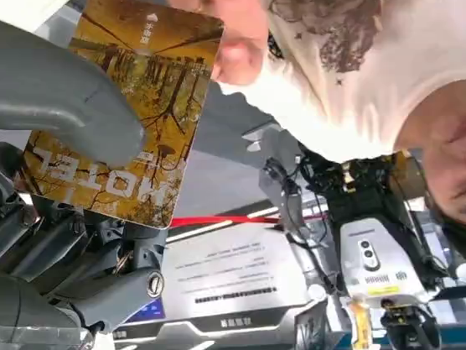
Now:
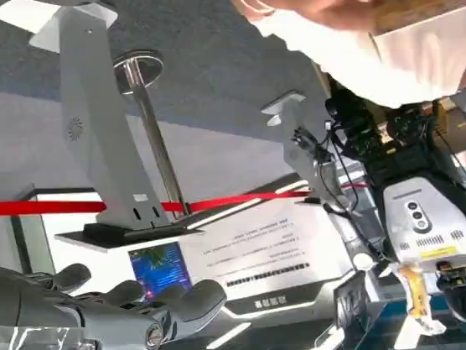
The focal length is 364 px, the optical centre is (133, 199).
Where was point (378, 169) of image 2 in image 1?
[338, 206]
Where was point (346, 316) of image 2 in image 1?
[304, 343]
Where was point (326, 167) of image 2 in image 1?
[292, 198]
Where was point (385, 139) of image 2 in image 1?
[347, 179]
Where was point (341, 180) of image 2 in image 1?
[305, 212]
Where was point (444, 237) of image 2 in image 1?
[390, 276]
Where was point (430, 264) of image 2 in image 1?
[375, 301]
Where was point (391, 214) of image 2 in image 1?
[346, 250]
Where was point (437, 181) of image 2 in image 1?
[389, 224]
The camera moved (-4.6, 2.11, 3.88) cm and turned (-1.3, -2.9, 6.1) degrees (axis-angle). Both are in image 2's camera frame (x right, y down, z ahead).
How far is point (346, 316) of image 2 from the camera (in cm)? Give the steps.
In image 1: (304, 343)
Lens distortion: small
Corrected for the turn = (304, 343) rotated by (1.3, 2.9, -6.1) degrees = (340, 317)
Parallax in x = 340 - 346 = -6 px, too small to triangulate
Depth ~ 379.4 cm
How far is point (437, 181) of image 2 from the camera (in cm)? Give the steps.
In image 1: (389, 224)
Lens distortion: too large to triangulate
Depth ~ 137.0 cm
